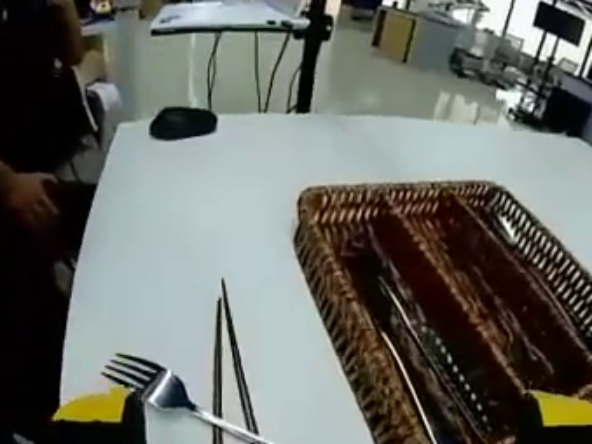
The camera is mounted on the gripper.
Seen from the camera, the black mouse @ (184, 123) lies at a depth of 49 cm.
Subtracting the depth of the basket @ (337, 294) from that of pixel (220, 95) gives 267 cm.
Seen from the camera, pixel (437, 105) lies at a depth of 354 cm.
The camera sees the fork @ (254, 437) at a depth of 19 cm.
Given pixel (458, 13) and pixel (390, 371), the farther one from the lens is pixel (458, 13).
